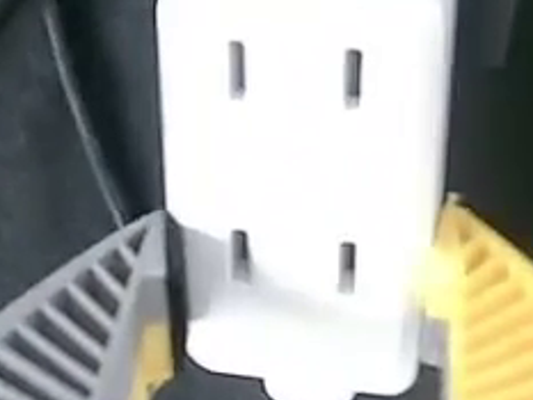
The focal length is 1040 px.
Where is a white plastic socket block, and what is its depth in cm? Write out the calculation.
Location: (300, 49)
Edge pixels: (165, 168), (441, 183)
Size in pixels = √((441 − 165)² + (183 − 168)²) = 276 px
Real size ≈ 2.9 cm
Distance = focal length × real size ÷ size in pixels = 1040 × 2.9 ÷ 276 = 10.9 cm
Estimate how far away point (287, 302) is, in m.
0.113
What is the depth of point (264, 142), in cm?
10.8
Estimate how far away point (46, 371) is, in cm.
9.6
